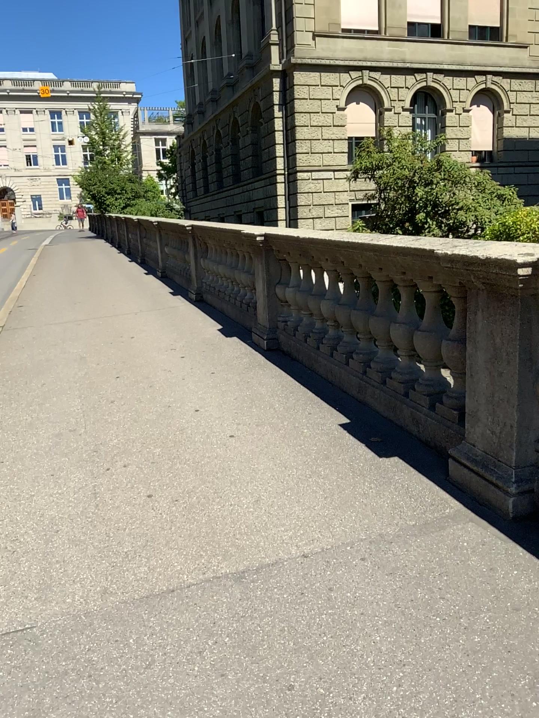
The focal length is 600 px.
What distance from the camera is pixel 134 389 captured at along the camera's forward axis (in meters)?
4.36

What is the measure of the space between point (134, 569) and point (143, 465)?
0.96 metres

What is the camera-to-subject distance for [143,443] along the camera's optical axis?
3486 millimetres

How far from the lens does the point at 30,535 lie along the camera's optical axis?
8.44ft

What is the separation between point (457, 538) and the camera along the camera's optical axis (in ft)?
7.72

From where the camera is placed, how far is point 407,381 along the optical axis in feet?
11.2

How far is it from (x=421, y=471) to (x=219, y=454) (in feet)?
3.52

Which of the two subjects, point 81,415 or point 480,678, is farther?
point 81,415

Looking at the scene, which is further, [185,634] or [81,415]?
[81,415]

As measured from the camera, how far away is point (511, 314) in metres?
2.34

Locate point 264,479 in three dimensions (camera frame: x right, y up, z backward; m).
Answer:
(-0.03, -0.60, -2.94)

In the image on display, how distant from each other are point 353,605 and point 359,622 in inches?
3.4

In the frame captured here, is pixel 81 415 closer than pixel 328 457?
No

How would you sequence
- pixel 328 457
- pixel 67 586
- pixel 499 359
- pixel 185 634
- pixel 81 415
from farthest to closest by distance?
pixel 81 415 > pixel 328 457 > pixel 499 359 > pixel 67 586 > pixel 185 634

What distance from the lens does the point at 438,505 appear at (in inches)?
103

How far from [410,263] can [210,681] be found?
2119mm

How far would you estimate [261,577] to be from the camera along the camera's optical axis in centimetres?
219

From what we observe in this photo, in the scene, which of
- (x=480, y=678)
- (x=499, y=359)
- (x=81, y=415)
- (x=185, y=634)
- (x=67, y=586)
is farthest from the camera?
(x=81, y=415)

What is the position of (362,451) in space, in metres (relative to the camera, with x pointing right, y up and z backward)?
(0.49, -0.50, -3.19)

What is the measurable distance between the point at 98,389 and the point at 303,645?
9.66 feet

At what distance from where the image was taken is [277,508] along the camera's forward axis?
8.75 feet

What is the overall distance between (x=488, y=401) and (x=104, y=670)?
5.79ft

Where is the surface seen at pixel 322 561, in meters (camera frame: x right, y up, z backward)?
(0.20, -0.77, -2.27)
